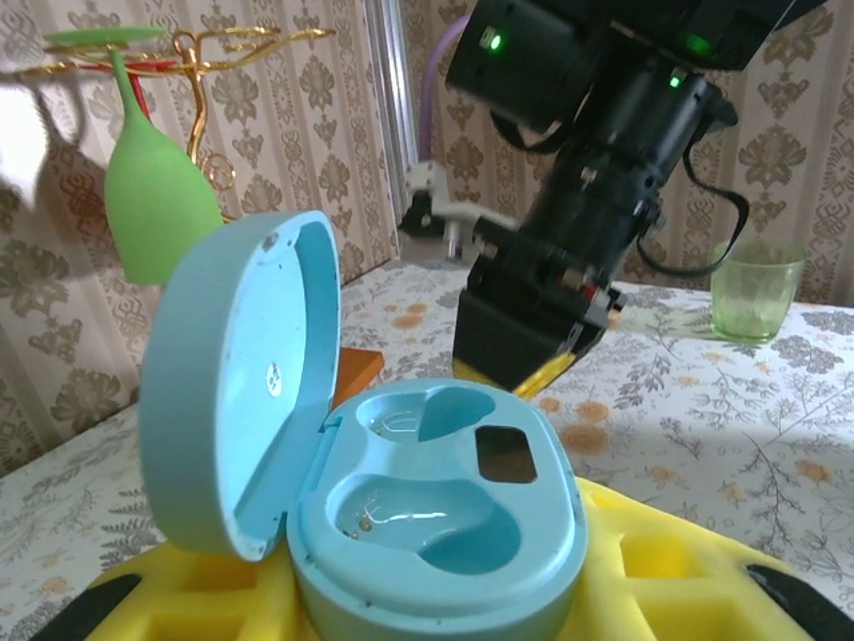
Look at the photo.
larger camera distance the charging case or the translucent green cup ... the translucent green cup
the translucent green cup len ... 11.1 cm
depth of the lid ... 7.4 cm
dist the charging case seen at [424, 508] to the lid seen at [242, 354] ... 3.4 cm
